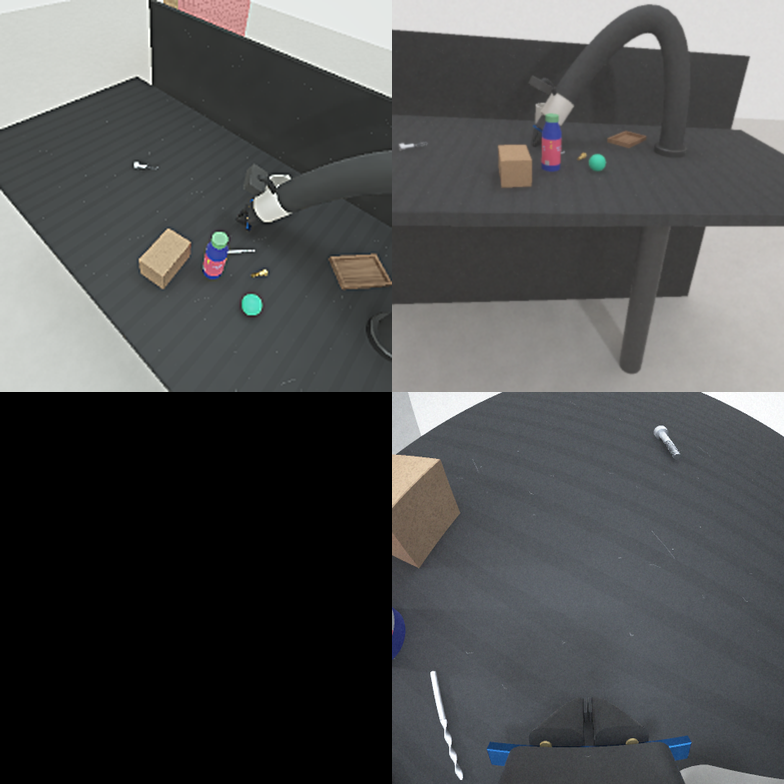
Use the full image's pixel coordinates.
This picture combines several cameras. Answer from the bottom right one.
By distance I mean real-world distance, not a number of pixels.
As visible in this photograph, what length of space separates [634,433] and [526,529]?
21.3cm

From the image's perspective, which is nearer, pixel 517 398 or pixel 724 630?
pixel 724 630

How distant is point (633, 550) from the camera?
19.3 centimetres

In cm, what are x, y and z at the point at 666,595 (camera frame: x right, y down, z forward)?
(5.7, 0.6, 17.7)

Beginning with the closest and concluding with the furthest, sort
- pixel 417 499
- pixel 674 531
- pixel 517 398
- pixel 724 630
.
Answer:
pixel 417 499 → pixel 724 630 → pixel 674 531 → pixel 517 398

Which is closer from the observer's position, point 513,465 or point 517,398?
point 513,465

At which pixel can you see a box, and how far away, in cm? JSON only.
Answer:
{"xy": [398, 505], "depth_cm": 12.5}

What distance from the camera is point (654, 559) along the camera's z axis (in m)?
0.19

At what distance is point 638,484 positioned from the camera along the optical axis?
0.23 meters

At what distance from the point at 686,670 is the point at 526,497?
0.19 m

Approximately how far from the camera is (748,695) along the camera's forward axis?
0.15 m

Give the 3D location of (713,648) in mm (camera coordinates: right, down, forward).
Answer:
(89, 43, 161)

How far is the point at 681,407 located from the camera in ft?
1.23

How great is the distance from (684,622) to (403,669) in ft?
0.65

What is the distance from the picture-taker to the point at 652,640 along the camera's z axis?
0.527 feet

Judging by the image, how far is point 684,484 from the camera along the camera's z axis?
0.24 m

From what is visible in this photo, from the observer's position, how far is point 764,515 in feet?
0.79

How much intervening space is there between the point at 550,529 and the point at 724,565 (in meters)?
0.15
